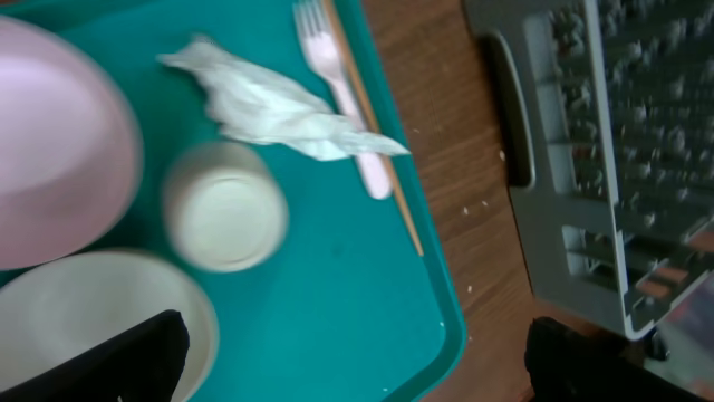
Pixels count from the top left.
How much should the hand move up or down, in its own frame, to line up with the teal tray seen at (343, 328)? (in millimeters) 175 mm down
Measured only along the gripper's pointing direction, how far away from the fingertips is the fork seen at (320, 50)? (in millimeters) 213 mm
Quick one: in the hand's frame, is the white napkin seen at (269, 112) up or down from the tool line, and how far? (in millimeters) 20 mm up
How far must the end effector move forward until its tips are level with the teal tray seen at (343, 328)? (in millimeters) 173 mm
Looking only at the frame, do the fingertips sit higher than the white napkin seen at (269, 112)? no
